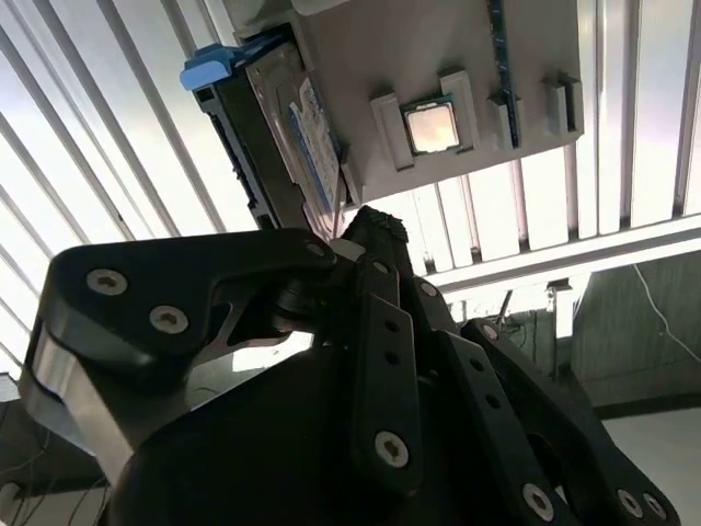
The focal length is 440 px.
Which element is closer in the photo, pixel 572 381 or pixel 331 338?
pixel 331 338

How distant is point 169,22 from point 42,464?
2.33m

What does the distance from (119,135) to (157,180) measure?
4.1 centimetres

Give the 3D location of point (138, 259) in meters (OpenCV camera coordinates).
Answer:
(-0.039, 0.000, 0.081)

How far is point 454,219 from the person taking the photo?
1.160ft

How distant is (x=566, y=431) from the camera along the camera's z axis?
0.09m

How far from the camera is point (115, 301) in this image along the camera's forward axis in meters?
0.07

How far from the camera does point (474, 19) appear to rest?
0.878 feet

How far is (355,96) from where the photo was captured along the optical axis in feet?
0.96

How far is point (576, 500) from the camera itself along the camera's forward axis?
85mm

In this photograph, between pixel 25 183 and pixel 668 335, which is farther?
pixel 668 335

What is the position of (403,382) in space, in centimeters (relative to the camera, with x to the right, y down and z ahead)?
(1.0, 2.2, 7.9)

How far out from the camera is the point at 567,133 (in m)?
0.28

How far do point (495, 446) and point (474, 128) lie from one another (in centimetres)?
26.1

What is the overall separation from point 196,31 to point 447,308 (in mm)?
264

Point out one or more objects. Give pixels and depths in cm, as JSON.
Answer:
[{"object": "small square silver chip", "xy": [431, 127], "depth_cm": 29.6}, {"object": "disk", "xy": [276, 104], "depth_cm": 17.5}]

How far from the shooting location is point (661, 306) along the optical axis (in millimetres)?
1429

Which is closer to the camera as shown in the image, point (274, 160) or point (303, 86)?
point (274, 160)
